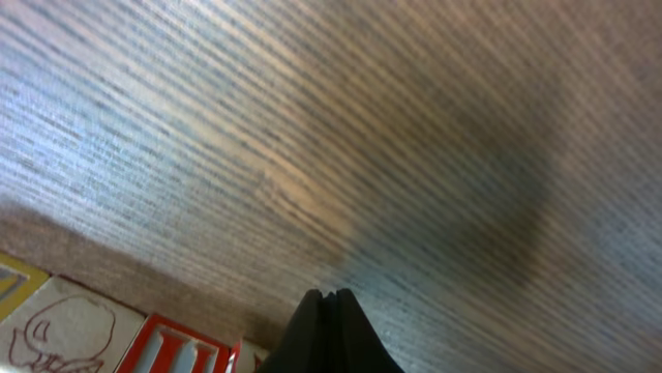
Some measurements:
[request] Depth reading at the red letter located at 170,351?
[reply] Somewhere near 4.2 inches.
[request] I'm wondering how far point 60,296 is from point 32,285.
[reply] They're about 0.3 inches apart.
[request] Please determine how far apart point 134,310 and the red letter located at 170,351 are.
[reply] They're about 0.7 inches apart.
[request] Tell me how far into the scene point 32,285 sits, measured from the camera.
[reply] 3.8 inches, roughly.
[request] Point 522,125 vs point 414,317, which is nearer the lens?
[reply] The closer one is point 522,125.
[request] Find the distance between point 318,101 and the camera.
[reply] Looks like 3.3 inches.
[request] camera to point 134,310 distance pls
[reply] Close to 4.4 inches.
